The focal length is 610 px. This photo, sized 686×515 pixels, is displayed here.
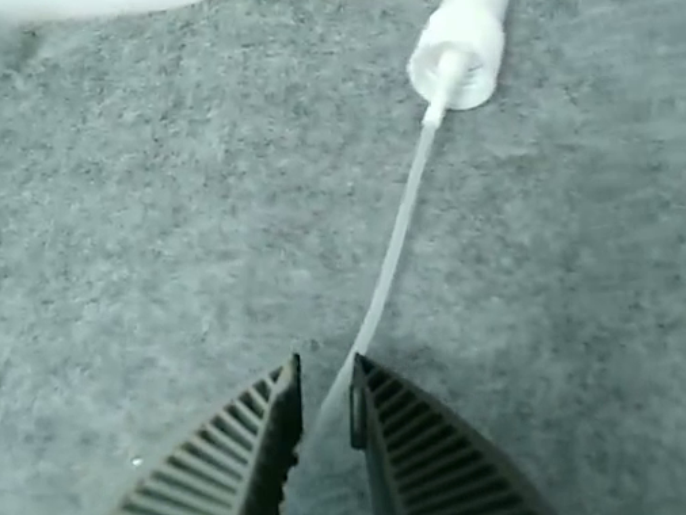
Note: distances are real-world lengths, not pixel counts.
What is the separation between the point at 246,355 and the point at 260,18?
101 millimetres

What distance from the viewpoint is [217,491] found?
0.088 meters

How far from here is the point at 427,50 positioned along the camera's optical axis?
6.35 inches

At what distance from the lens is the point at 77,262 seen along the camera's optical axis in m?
0.164

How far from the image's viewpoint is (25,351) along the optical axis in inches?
6.16

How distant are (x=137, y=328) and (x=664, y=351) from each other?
0.123 m

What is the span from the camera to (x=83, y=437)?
0.145 meters

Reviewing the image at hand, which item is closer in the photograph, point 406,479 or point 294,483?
point 406,479

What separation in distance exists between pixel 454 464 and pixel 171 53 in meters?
0.148

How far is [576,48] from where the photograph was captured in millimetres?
164

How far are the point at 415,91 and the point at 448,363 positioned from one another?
0.249 feet

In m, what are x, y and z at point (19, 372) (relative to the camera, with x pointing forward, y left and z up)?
(0.154, 0.080, -0.028)

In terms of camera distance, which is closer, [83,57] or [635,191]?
[635,191]

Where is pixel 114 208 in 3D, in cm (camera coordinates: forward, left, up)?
(16.9, 6.2, 1.3)

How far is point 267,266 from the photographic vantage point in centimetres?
15.4

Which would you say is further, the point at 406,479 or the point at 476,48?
the point at 476,48

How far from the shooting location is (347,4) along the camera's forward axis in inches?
7.15

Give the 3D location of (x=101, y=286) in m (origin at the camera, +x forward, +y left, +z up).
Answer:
(0.160, 0.062, -0.008)

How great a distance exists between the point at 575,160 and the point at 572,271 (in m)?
0.030

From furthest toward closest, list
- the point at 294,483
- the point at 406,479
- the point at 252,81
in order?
the point at 252,81 → the point at 294,483 → the point at 406,479

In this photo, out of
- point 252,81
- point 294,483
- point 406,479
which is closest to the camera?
point 406,479

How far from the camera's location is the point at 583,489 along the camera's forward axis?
12.3cm

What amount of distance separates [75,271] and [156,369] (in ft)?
0.122
